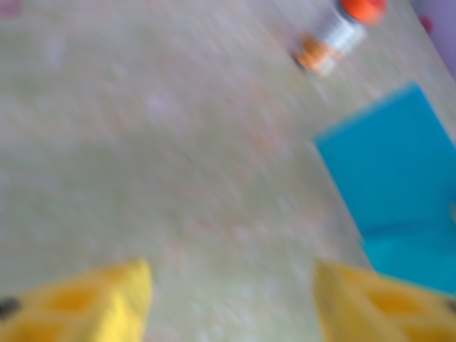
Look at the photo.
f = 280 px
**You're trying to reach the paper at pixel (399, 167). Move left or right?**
right

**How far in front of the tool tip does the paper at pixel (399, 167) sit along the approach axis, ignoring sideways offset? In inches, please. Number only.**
5.7

